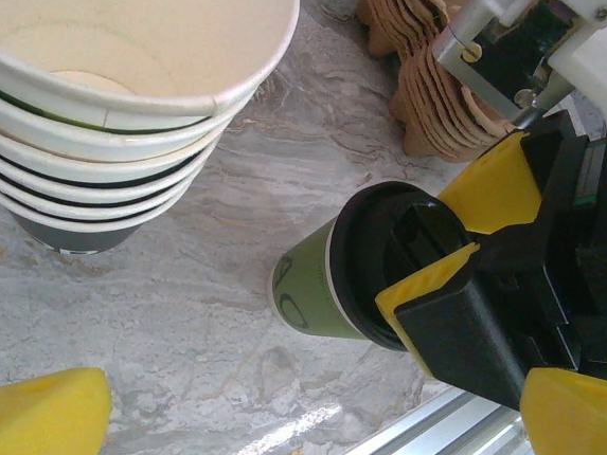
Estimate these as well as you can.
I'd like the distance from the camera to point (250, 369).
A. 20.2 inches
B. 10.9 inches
B.
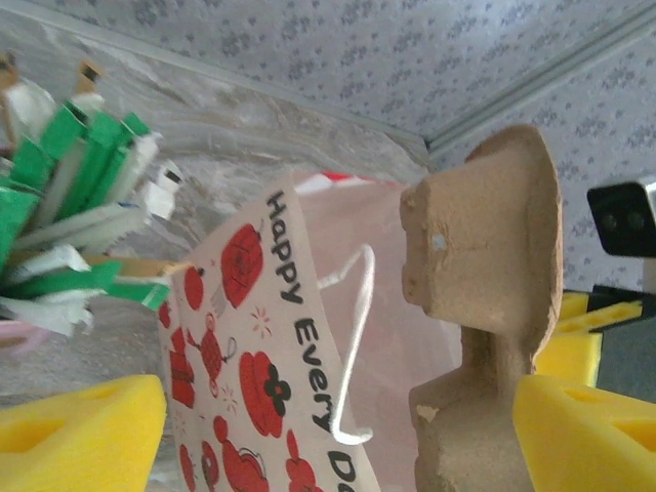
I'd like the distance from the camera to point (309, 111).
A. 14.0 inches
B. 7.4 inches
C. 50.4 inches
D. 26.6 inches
D.
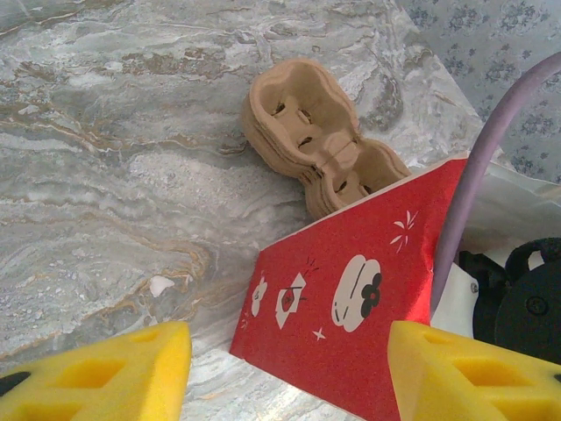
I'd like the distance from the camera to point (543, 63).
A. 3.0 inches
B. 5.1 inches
B.
